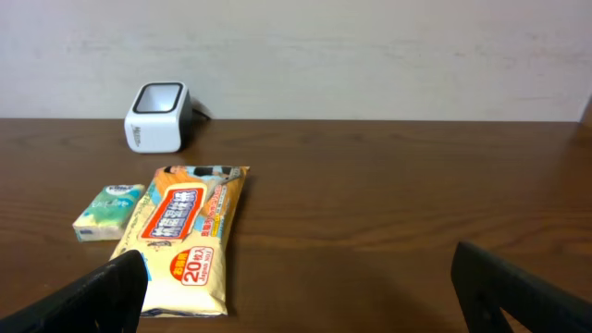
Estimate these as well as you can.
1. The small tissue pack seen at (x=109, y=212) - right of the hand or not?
no
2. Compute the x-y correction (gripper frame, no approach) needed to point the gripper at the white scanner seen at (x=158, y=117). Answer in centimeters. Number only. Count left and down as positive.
(21.6, 5.6)
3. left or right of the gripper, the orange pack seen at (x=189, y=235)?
left
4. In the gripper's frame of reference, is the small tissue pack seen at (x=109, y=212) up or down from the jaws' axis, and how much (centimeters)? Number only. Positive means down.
11.1
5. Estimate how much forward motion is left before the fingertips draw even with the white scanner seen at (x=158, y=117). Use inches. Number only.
15.3
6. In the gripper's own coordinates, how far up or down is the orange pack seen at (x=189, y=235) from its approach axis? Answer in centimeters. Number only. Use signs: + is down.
10.5
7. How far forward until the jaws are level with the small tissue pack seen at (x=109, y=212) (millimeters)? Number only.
202
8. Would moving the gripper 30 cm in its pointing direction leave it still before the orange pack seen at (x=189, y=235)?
no
